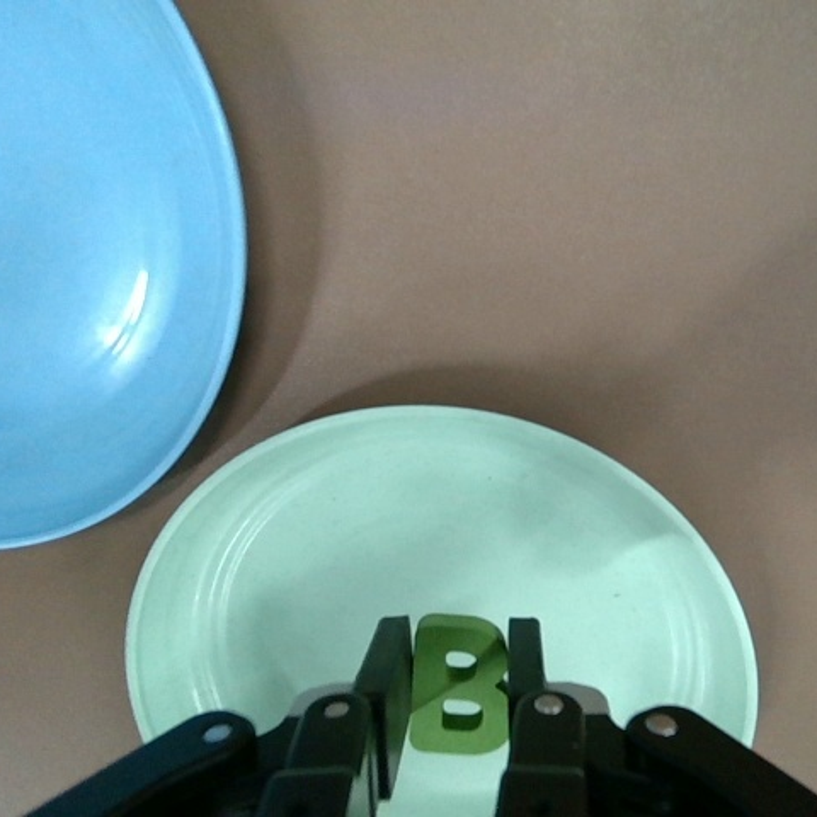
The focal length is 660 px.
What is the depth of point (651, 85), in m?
0.177
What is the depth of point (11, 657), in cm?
24.6
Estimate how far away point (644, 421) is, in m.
0.204
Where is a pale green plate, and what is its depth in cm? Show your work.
Pixel: (359, 518)
Edges: (144, 571), (724, 576)
Span in the image = sqrt((724 - 144)^2 + (576 - 571)^2) = 580 px
Real span ≈ 17.1 cm
Distance = focal length * real span / span in the image = 660 * 17.1 / 580 = 19.5 cm
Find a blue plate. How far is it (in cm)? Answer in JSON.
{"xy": [99, 220], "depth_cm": 18.9}
